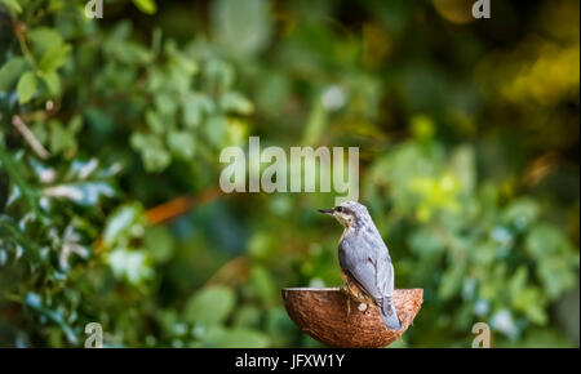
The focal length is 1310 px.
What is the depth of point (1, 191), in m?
1.336
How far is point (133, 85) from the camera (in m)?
1.658
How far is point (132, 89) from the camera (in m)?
1.653
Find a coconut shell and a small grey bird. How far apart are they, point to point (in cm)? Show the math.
Coconut shell: at (351, 325), depth ≈ 112.4 cm
Small grey bird: at (366, 261), depth ≈ 112.7 cm
Gap across the image ≈ 5.6 cm
Depth gap = 112.7 − 112.4 = 0.3 cm
Total distance = √(gap across the image² + depth gap²) = √(5.6² + 0.3²) = 5.6 cm
